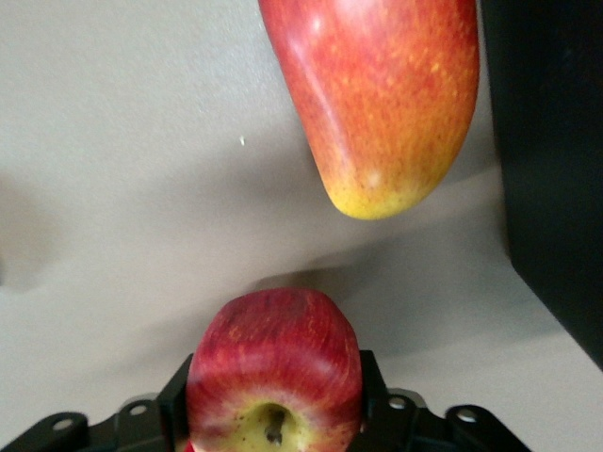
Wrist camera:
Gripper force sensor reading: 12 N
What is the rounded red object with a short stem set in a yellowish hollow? It is an apple.
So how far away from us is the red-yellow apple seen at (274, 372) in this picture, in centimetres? 12.1
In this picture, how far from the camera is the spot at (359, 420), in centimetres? 12.8
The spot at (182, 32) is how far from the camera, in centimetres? 14.6
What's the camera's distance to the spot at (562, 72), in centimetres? 9.8
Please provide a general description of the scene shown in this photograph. The photograph shows a pale surface with a red apple at the bottom, between the black fingers of a gripper. An elongated red and yellow fruit, resembling a mango, lies at the top, partly out of view. A large black object occupies the right side.
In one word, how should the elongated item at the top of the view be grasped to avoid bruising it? Gently
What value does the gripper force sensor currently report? 12 N
